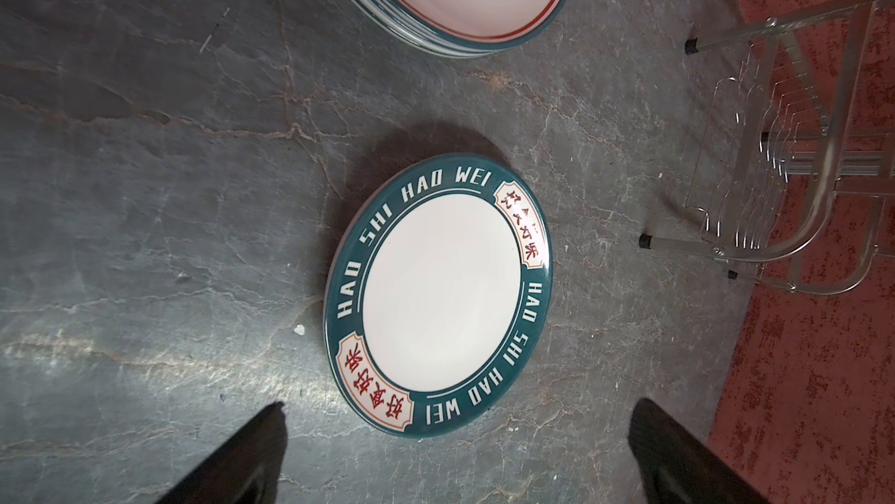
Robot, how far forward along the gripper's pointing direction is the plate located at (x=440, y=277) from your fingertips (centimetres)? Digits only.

14.7

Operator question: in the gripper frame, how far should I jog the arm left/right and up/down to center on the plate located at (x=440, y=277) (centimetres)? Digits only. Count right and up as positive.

[-1.4, -6.0]

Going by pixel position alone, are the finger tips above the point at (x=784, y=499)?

yes

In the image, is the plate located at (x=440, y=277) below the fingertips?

no

